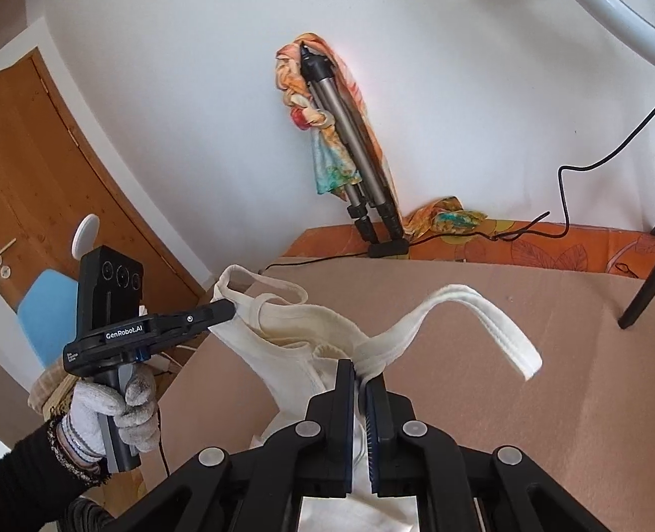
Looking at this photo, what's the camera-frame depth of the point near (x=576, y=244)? approximately 28.0 centimetres
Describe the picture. Black gripper jaws and a second hand-held gripper in a gloved hand hold a white cloth bag over a brown surface, with a scarf-draped stand against the wall behind.
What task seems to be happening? Two grippers seem to be handling a cloth bag, perhaps to open or fold it.
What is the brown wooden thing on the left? A door.
